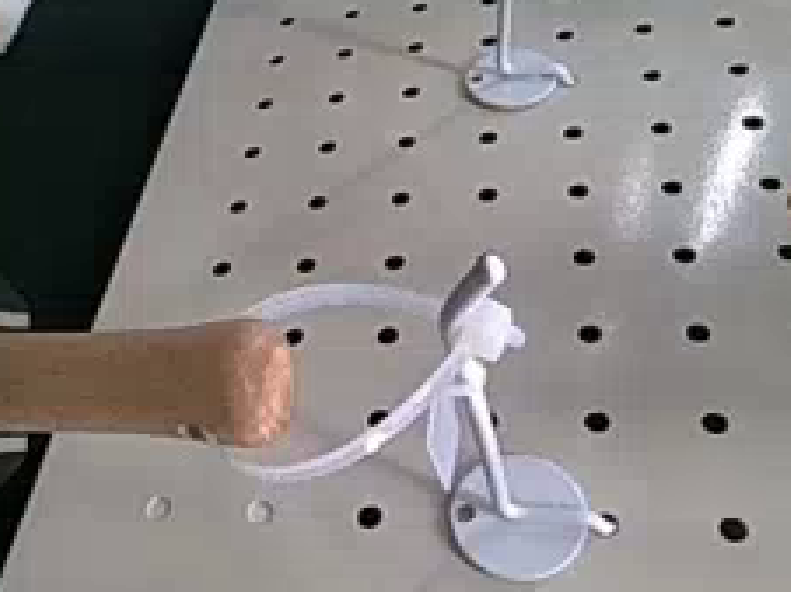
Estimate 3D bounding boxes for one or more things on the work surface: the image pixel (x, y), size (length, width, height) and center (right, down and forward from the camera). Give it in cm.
- white plastic hook stand: [519, 516], [4.1, 3.1, 9.8], [2.6, 2.4, 14.8] cm

